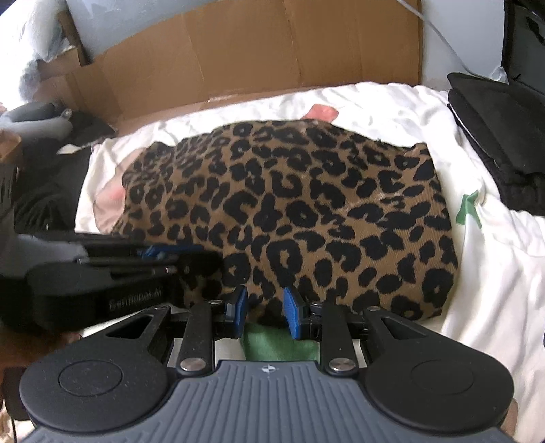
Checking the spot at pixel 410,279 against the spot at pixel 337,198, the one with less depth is the spot at pixel 410,279.
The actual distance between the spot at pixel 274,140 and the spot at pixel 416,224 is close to 0.14 m.
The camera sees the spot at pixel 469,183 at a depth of 0.20 m.
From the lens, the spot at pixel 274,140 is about 0.22 m away.
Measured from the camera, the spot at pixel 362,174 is 0.21 m away.
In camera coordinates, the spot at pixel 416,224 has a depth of 0.16 m.
